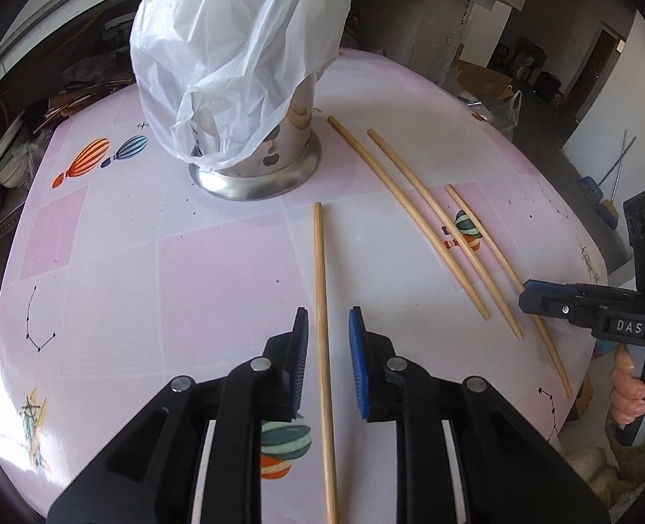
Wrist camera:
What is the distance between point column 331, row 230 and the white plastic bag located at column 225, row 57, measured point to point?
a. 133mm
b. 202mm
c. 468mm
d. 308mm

a

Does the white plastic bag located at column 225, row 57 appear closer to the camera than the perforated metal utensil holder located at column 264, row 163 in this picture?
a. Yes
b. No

a

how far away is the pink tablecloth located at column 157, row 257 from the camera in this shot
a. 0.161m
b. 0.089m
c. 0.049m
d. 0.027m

a

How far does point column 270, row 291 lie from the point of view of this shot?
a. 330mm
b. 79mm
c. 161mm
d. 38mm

c

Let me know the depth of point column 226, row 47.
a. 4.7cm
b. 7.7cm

b

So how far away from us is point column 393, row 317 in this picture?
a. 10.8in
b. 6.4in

b

